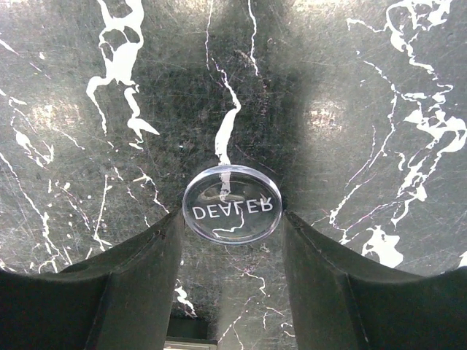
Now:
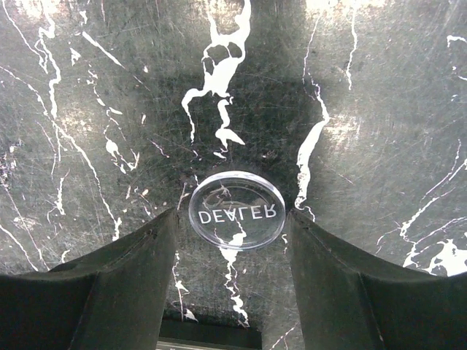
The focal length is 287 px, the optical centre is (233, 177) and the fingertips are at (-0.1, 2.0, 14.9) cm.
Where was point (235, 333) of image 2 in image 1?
[183, 324]
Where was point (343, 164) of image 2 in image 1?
[262, 153]
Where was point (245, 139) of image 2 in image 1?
[159, 129]
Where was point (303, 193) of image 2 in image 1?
[226, 184]
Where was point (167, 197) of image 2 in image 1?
[90, 190]
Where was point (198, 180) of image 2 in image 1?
[118, 172]
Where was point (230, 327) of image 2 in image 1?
[177, 318]
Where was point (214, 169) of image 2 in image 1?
[132, 160]
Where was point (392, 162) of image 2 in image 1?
[311, 149]
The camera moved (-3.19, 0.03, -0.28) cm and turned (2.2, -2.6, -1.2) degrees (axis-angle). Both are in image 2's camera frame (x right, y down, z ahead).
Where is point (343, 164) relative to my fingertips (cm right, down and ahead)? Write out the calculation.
Match in image 1: (262, 153)
Lens distortion: small
Corrected for the turn = (262, 153) rotated by (-2.2, 2.6, 1.2) degrees = (276, 165)
Shift in x = 276 - 343 = -67 px
Pixels from centre = 276 - 233 = 43 px
Depth = (focal length * move right - pixels from centre * move ahead) / shift = (287 * (-3.19) - 43 * (-0.28)) / (-67) = (-915.53 - (-12.04)) / (-67) = -903.49 / (-67) = 13.5 cm
Right of the camera = (x - centre x) * depth / focal length = (343 - 233) * 13.5 / 287 = 5.2 cm
Down from the camera = (y - centre y) * depth / focal length = (164 - 177) * 13.5 / 287 = -0.6 cm
Offset = (right, down, depth) - fingertips = (5.2, -0.6, 13.5) - (-0.1, 2.0, 14.9) = (5.3, -2.6, -1.4) cm
Between the fingers? no
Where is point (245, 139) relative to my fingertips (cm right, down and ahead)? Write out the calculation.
Match in image 1: (159, 129)
Lens distortion: small
Corrected for the turn = (159, 129) rotated by (-2.2, 2.6, 1.2) degrees = (174, 139)
Shift in x = 174 - 245 = -71 px
Pixels from centre = 174 - 233 = -59 px
Depth = (focal length * move right - pixels from centre * move ahead) / shift = (287 * (-3.19) - (-59) * (-0.28)) / (-71) = (-915.53 - 16.52) / (-71) = -932.05 / (-71) = 13.1 cm
Right of the camera = (x - centre x) * depth / focal length = (245 - 233) * 13.1 / 287 = 0.5 cm
Down from the camera = (y - centre y) * depth / focal length = (139 - 177) * 13.1 / 287 = -1.7 cm
Offset = (right, down, depth) - fingertips = (0.5, -1.7, 13.1) - (-0.1, 2.0, 14.9) = (0.6, -3.7, -1.8) cm
Between the fingers? no
